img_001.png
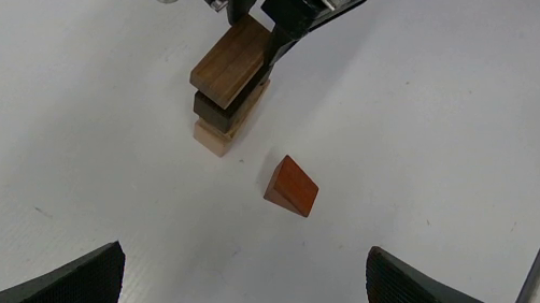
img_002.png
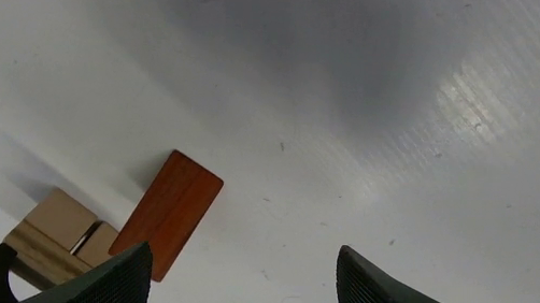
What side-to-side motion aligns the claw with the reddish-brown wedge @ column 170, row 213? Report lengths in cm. 3.8 centimeters to the left
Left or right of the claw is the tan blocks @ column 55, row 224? left
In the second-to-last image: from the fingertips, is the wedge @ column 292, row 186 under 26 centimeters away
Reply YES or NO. YES
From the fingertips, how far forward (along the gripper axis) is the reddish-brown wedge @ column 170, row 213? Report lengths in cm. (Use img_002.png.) around 4.6 centimeters
